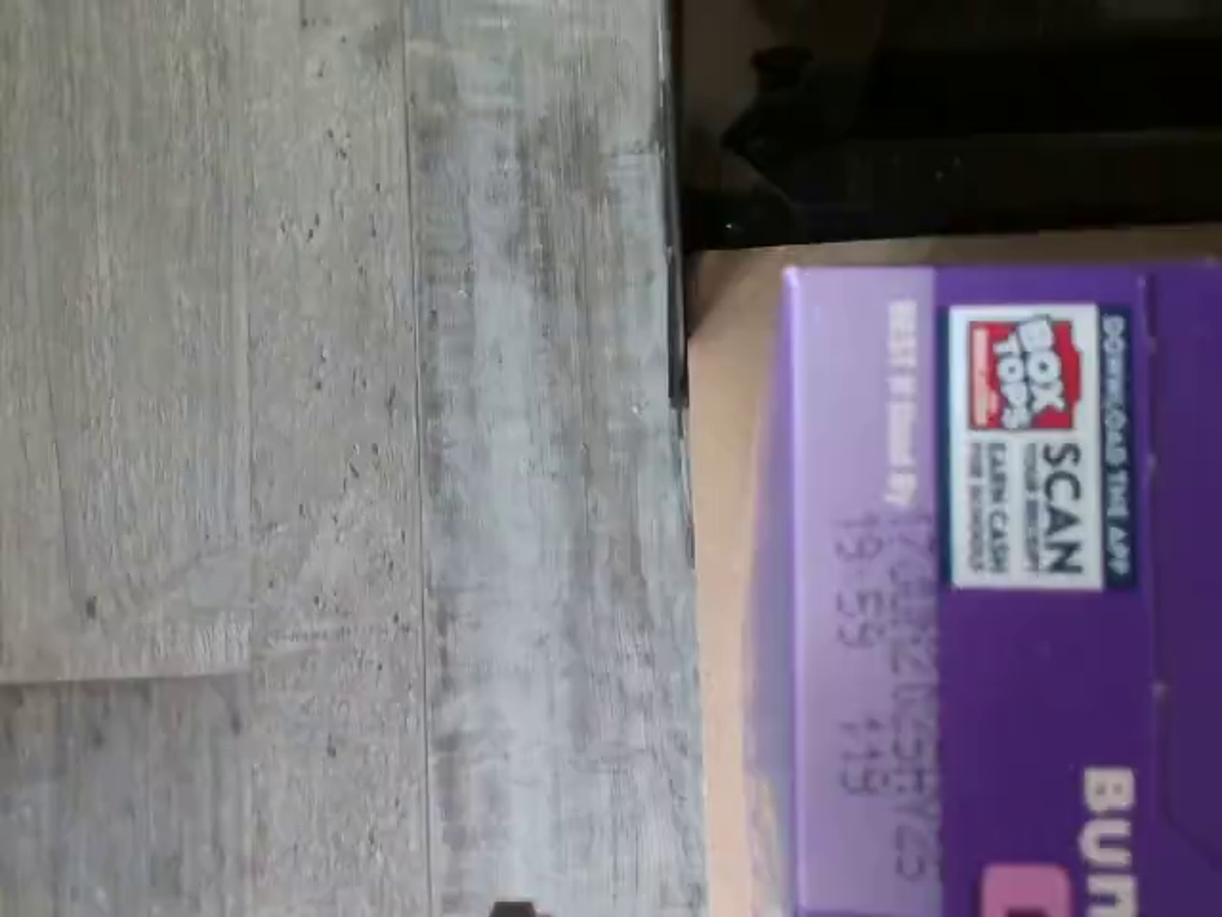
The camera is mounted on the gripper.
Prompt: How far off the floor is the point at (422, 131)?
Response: Its height is 0.0 centimeters.

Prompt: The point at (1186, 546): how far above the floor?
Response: Its height is 27.7 centimeters.

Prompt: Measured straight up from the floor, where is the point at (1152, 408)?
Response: Its height is 27.7 centimeters.

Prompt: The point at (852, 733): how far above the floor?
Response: It's 27.5 centimeters up.

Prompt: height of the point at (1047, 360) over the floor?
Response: It's 27.7 centimeters up.

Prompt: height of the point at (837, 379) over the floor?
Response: It's 27.5 centimeters up.

